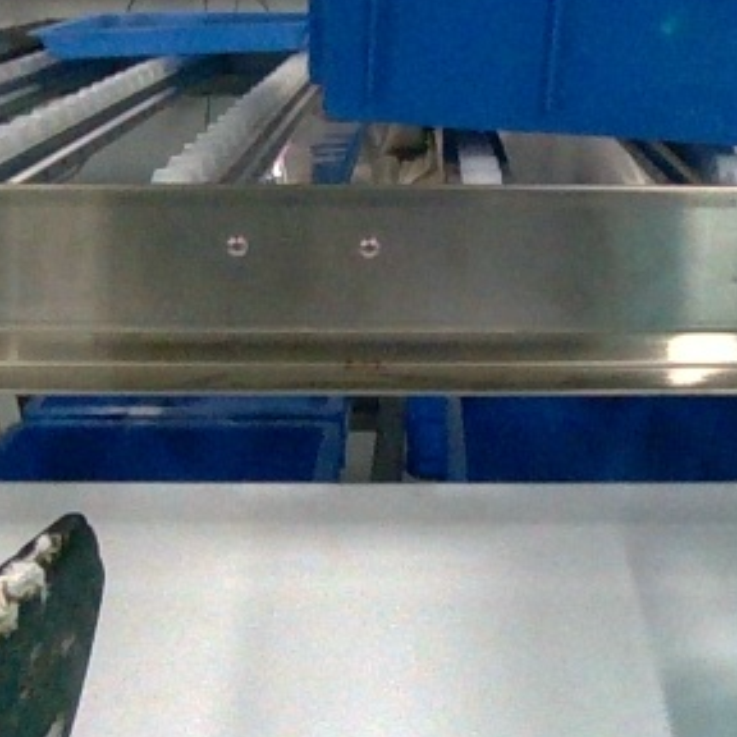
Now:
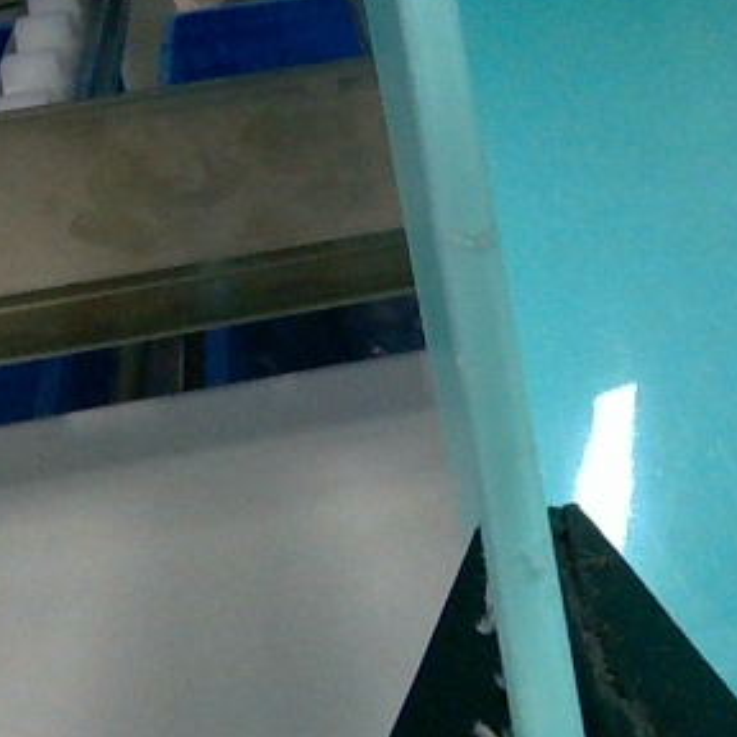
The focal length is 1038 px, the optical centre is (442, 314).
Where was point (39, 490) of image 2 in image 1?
[415, 532]
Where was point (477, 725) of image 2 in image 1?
on the gripper
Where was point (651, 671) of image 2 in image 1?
on the gripper
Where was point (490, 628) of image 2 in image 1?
on the gripper
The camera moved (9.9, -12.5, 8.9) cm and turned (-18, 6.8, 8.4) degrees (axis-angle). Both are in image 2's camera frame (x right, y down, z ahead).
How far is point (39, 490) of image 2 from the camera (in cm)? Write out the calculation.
Match in image 1: (415, 532)
Lens distortion: small
Corrected for the turn = (415, 532) rotated by (18, -6.8, -8.4) degrees = (300, 214)
Parallax in y = 214 - 490 = -276 px
Pixels from centre = 214 - 314 = -100 px
Depth = (focal length × move down - pixels from centre × move ahead) / parallax = (1038 × (-12.5) - (-100) × 8.9) / (-276) = (-12975 - (-890)) / (-276) = -12085 / (-276) = 43.8 cm
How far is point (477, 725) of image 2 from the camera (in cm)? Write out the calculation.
Match in image 1: it moves with the camera, so can't triangulate
Depth by eye ≈ 6.9 cm
